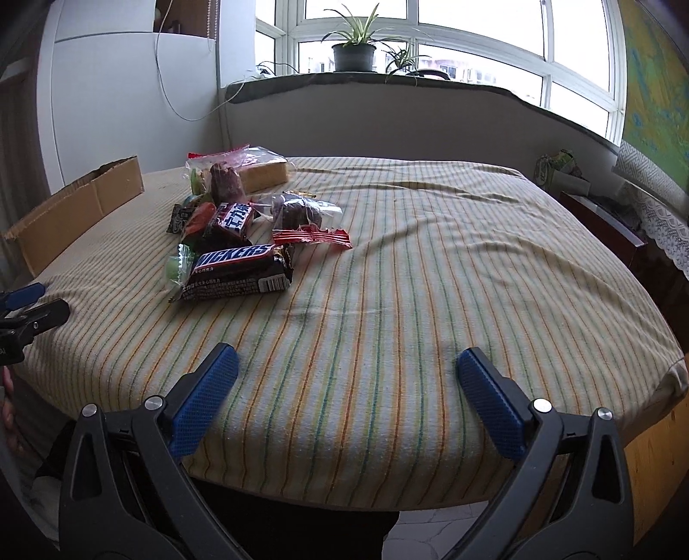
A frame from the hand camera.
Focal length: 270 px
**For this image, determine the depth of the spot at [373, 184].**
Its depth is about 28.6 cm.

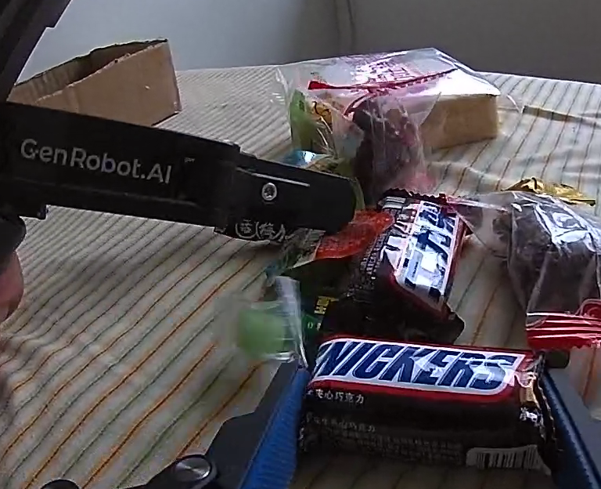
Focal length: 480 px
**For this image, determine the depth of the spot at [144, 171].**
Its depth is about 10.3 cm.

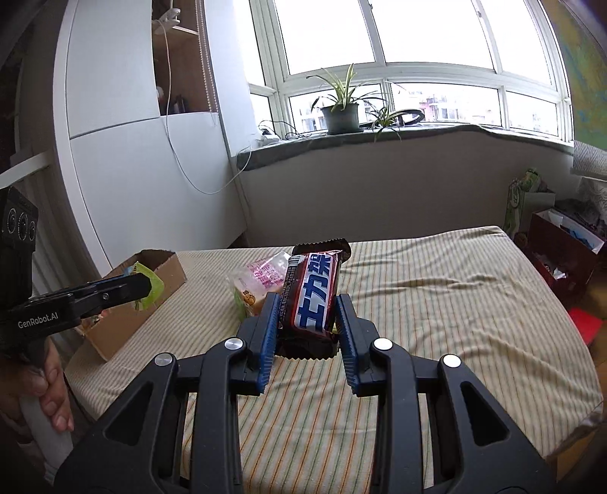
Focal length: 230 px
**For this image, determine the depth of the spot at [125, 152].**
Its depth is about 42.7 cm.

